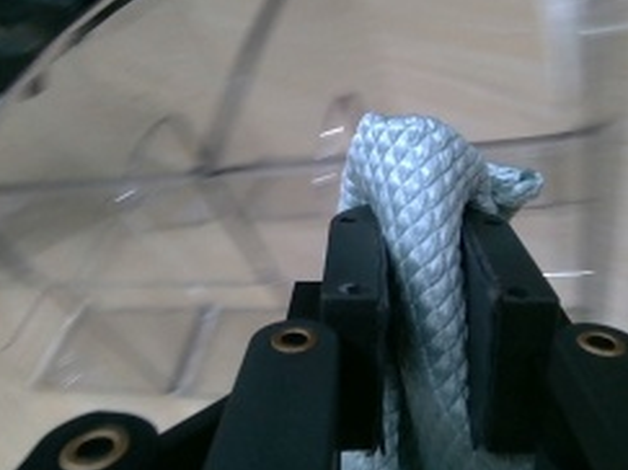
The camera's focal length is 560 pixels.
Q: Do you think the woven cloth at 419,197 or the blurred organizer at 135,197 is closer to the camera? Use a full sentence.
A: Of the blurred organizer at 135,197 and the woven cloth at 419,197, the one nearer the lens is the woven cloth.
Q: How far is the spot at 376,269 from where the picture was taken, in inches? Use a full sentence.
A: The distance from the camera to the spot at 376,269 is 3.1 inches.
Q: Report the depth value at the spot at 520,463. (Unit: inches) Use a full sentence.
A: The spot at 520,463 has a depth from the camera of 3.2 inches.
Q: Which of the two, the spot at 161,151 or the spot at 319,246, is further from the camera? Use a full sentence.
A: Between the spot at 161,151 and the spot at 319,246, the object deeper in the scene is the spot at 161,151.
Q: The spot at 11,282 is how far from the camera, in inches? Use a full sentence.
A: From the viewpoint of this photo, the spot at 11,282 is 13.0 inches away.
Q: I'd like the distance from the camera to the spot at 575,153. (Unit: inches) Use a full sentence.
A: The distance between the lens and the spot at 575,153 is 10.2 inches.
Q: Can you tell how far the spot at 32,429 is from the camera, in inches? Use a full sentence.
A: The estimated depth of the spot at 32,429 from the camera is 10.0 inches.
